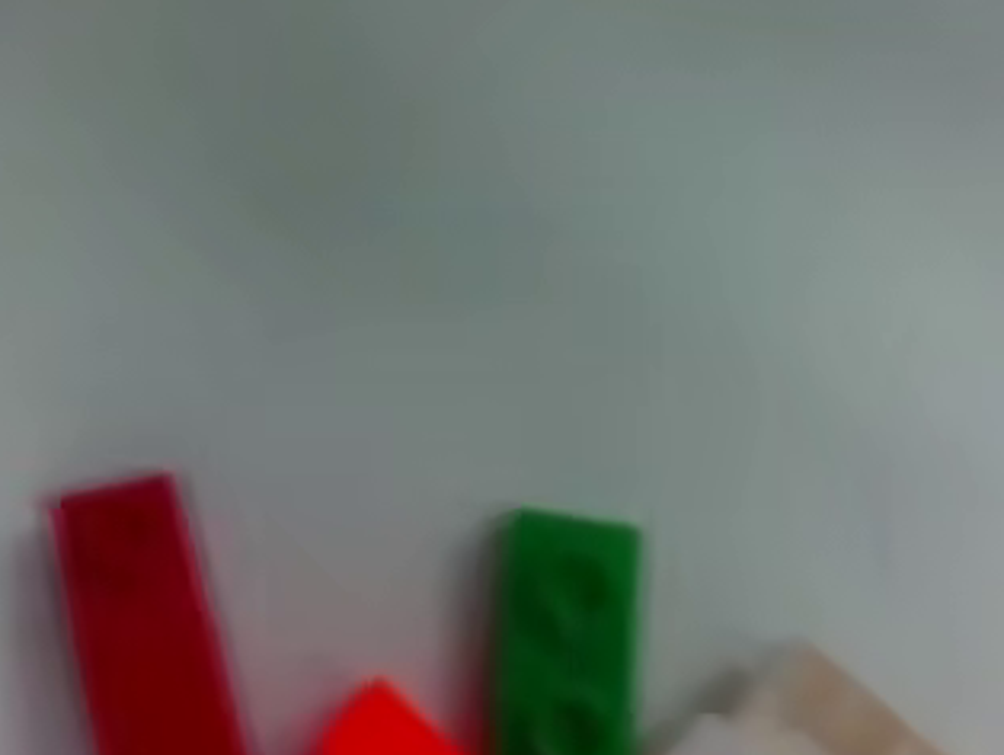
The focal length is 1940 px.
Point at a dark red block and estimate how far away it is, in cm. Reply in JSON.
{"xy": [158, 750], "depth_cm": 20.1}
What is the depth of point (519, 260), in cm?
23.2
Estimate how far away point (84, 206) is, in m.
0.23
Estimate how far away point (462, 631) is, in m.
0.22
